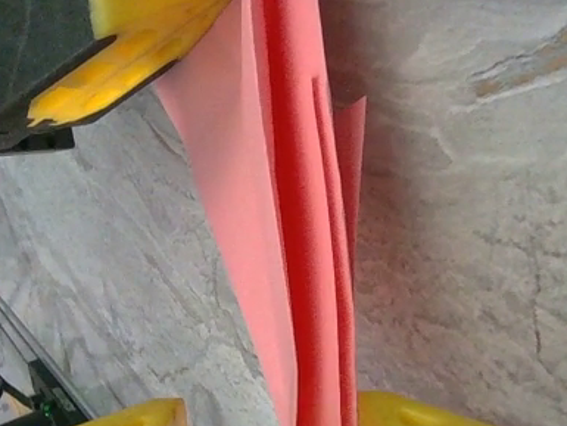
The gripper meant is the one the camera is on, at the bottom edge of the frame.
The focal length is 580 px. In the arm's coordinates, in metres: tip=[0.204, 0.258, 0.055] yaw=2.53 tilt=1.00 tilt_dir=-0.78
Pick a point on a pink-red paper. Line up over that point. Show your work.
Pink-red paper: pixel (274, 162)
Spot straight below the gripper: (349, 387)
Error right in the image ≈ -0.026 m
Error up in the image ≈ 0.035 m
Image right, in the arm's axes = (cos(yaw), sin(yaw)) = (cos(2.53), sin(2.53)) = (-0.819, 0.574)
Image up, in the arm's axes = (-sin(yaw), cos(yaw)) = (-0.574, -0.819)
Move = error right * image right + error up * image up = -0.026 * (-0.819, 0.574) + 0.035 * (-0.574, -0.819) = (0.001, -0.044) m
Target = tip + move = (0.204, 0.258) + (0.001, -0.044) = (0.205, 0.214) m
Distance to move = sqrt(0.001^2 + (-0.044)^2) = 0.044 m
Already lined up (within 0.02 m)? 0.044 >= 0.02, so no
